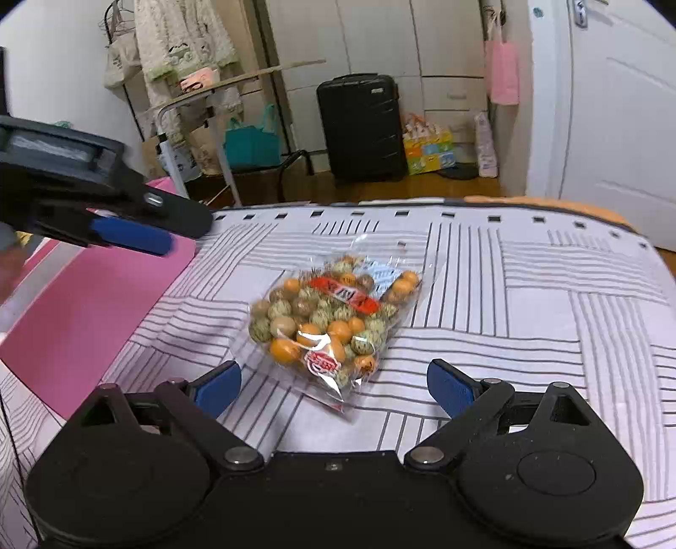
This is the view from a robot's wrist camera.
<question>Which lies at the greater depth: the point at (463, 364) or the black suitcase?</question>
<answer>The black suitcase</answer>
